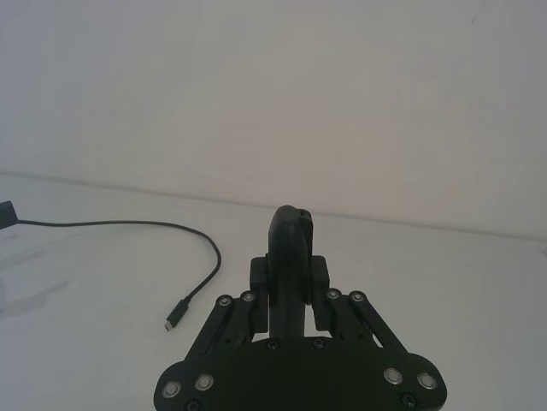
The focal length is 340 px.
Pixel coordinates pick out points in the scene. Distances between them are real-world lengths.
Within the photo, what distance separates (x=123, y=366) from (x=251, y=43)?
1.410 ft

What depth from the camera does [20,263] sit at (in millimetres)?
389

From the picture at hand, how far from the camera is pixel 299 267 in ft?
0.515

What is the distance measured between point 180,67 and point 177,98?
0.160 feet

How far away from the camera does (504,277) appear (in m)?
0.381

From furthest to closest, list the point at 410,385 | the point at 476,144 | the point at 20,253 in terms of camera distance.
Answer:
the point at 476,144 → the point at 20,253 → the point at 410,385

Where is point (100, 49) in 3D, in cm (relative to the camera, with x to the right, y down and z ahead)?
(-27.9, -24.9, 53.1)

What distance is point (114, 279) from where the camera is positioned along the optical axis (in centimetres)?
36.9

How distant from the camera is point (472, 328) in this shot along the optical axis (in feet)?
0.997

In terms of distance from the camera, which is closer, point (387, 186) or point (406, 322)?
point (406, 322)

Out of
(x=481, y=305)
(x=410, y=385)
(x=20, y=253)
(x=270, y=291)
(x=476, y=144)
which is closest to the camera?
(x=410, y=385)

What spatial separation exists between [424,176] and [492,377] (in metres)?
0.319

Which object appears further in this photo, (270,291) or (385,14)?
(385,14)

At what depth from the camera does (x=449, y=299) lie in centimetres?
34.0

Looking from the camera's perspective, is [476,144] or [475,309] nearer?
[475,309]

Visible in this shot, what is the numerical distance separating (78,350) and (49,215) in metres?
0.306

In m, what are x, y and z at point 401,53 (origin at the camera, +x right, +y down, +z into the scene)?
(0.170, -0.204, 0.448)

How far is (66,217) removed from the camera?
0.509 metres

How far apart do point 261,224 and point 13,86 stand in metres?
0.523

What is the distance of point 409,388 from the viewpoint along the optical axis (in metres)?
0.097

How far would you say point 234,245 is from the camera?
16.99 inches

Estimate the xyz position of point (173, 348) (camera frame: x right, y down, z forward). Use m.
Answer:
(-0.088, 0.123, 0.289)

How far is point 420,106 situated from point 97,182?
1.943ft
